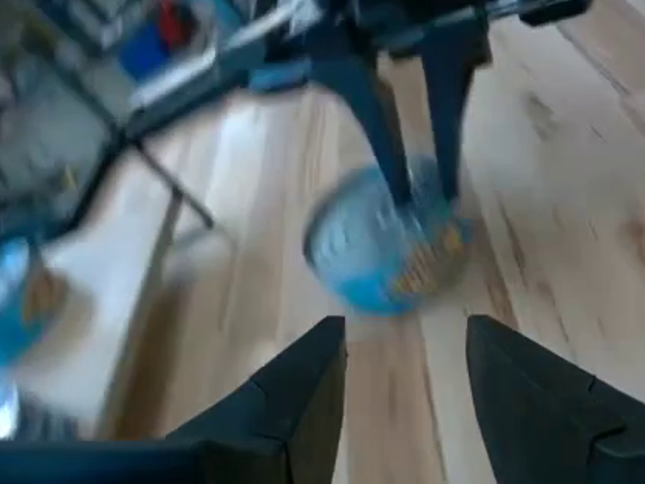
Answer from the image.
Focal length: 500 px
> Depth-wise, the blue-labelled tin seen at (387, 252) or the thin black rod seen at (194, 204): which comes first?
The blue-labelled tin
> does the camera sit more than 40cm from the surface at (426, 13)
No
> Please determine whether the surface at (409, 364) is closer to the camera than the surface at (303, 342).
No
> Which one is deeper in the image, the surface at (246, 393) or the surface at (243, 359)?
The surface at (243, 359)
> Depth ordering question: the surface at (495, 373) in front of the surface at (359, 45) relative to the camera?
Yes
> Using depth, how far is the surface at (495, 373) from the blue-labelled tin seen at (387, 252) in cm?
15.2cm
